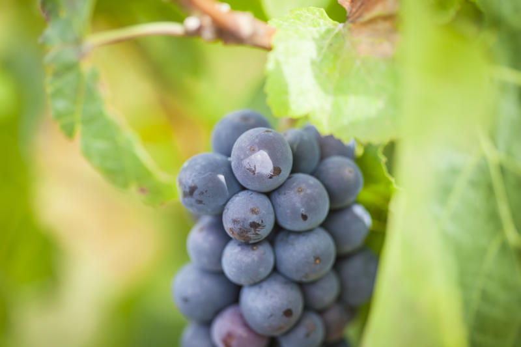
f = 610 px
Query: Planning a pinch grasp on the single grape seen at (261, 159): how wide is it, in millimeters? Just the number.
Result: 13
Query: What's farther from the viewpoint: the ripe grape seen at (202, 293) or the single grape seen at (261, 159)?
Result: ripe grape
Query: Find the depth of the green grape leaf seen at (334, 75). (in millimeters) Just the number.
Result: 124
Query: The ripe grape seen at (202, 293): how wide, in millimeters? Just the number.
Result: 12
